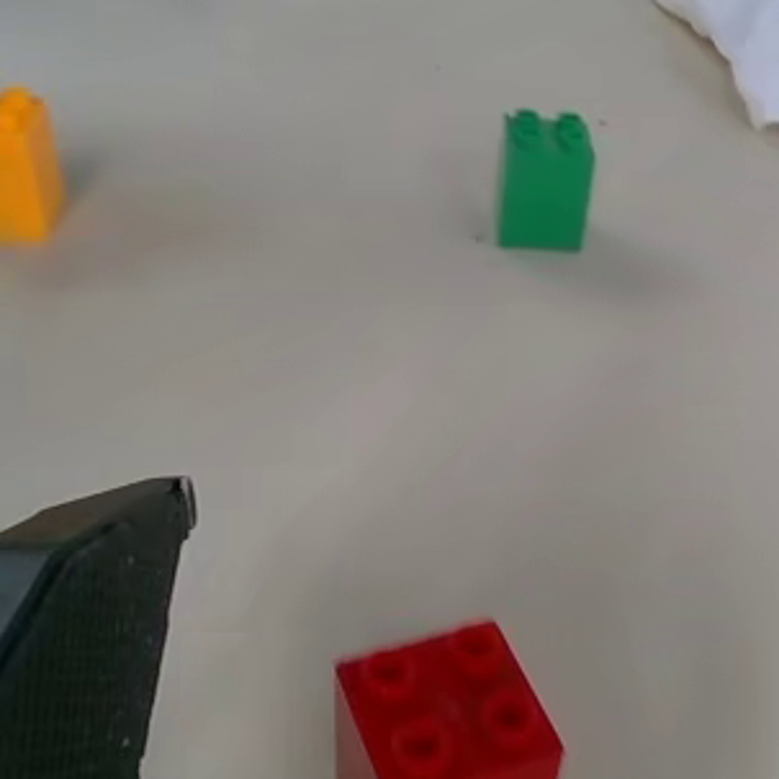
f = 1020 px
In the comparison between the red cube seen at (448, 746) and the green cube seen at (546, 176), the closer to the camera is the red cube.
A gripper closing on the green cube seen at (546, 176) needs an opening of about 3 cm.
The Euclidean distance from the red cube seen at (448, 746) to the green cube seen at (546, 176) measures 23 cm.
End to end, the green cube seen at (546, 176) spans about 4 cm.
